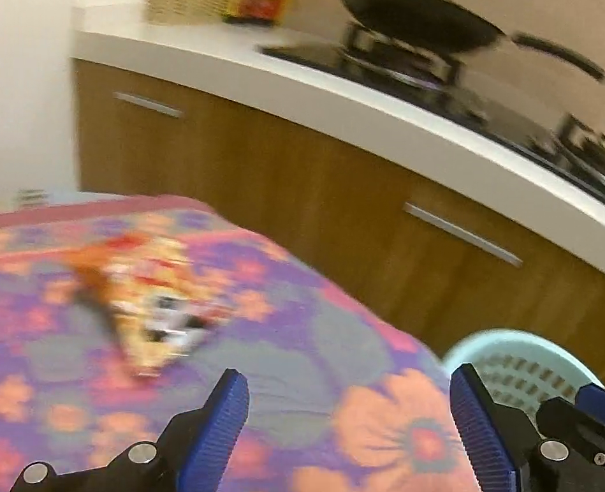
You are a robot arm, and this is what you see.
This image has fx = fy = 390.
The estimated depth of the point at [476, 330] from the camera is 47.4 centimetres.
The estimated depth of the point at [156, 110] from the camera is 52.9 centimetres.
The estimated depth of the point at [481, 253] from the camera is 42.4 centimetres.
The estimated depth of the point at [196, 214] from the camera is 34.9 centimetres.
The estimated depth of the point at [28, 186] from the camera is 59.2 centimetres.
